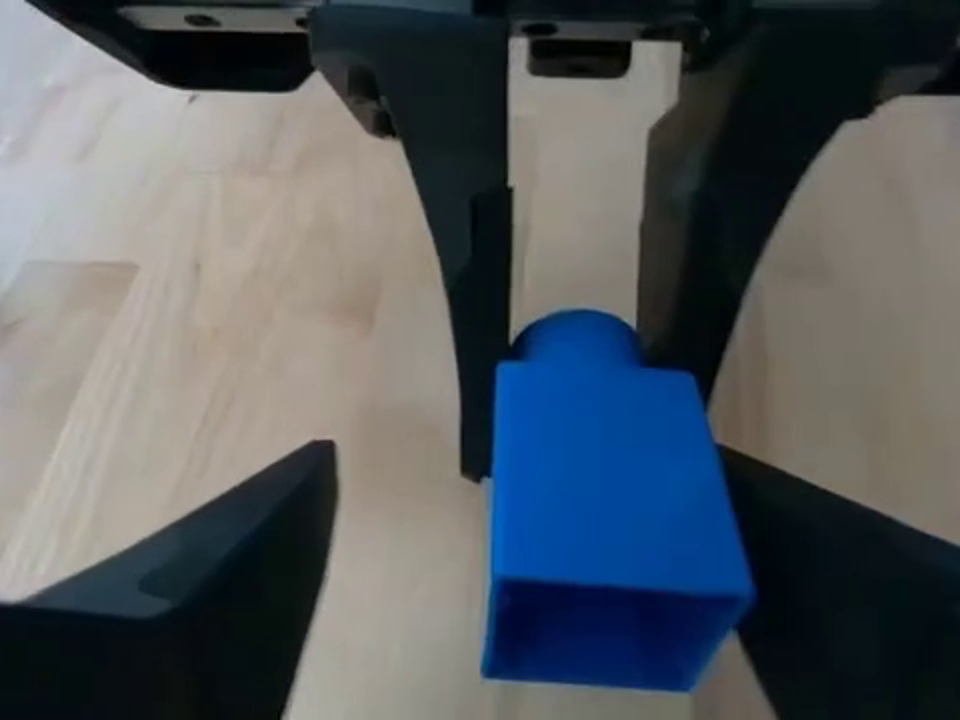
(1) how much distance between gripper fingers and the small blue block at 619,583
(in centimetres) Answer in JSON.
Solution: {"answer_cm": 3.7}
